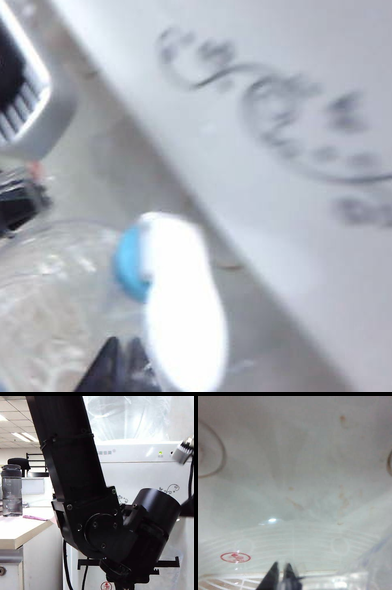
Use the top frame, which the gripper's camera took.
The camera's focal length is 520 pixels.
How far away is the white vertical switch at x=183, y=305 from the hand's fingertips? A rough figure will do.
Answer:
4 cm
